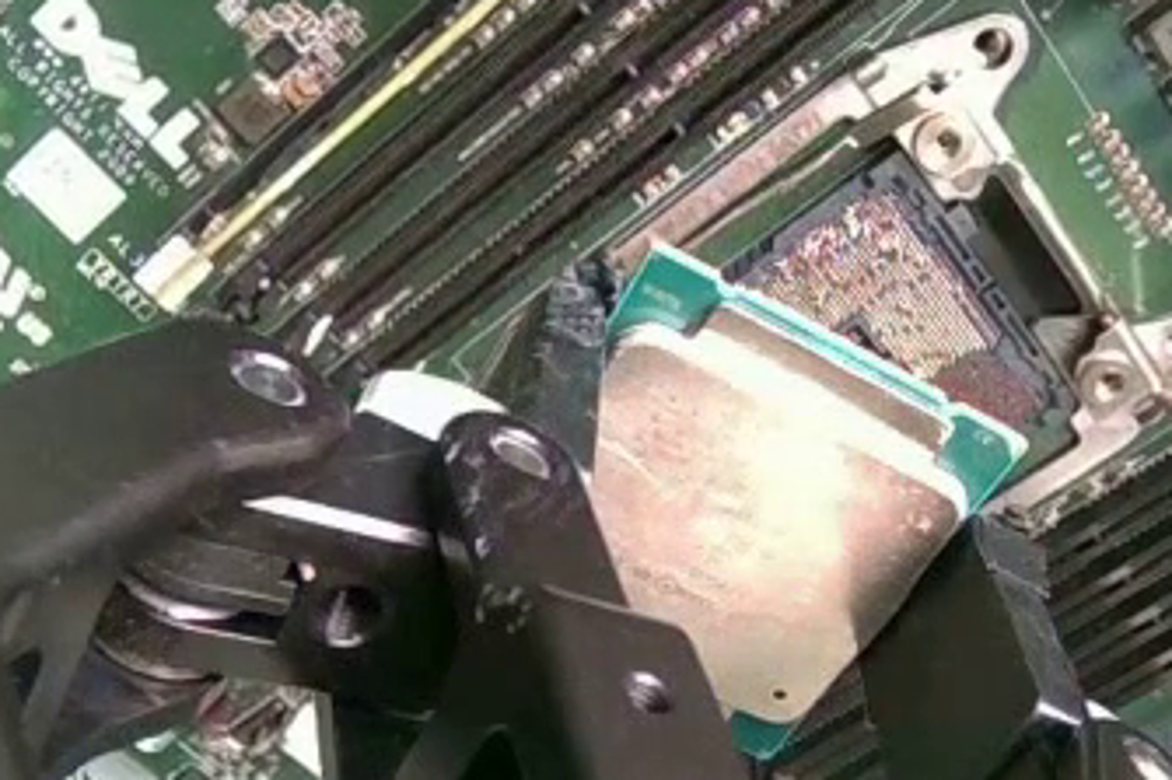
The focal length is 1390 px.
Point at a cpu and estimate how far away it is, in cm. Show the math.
Pixel: (788, 498)
Endpoints: (604, 350), (897, 604)
Size in pixels = sqrt((897 - 604)**2 + (604 - 350)**2) = 388 px
Actual size ~ 4.2 cm
Depth = focal length * actual size / size in pixels = 1390 * 4.2 / 388 = 15.0 cm
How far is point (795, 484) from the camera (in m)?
0.14
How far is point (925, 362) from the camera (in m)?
0.21
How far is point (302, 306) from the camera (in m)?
0.20
